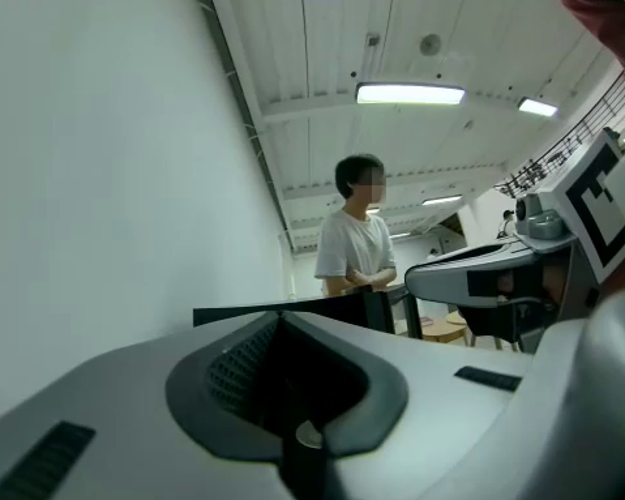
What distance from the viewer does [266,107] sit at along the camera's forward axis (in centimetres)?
192.9

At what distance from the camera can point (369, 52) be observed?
4.928 ft

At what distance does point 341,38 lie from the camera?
1.251m

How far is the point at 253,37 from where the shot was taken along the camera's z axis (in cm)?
109.7

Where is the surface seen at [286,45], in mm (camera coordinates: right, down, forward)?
(-164, -1904, 1246)

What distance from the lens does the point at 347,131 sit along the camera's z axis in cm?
262.3

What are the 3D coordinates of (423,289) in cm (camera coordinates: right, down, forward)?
(9.9, 3.6, 17.0)

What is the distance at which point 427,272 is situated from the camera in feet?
0.533

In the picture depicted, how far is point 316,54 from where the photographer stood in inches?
54.93

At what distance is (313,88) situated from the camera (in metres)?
1.812

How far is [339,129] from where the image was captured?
101.01 inches
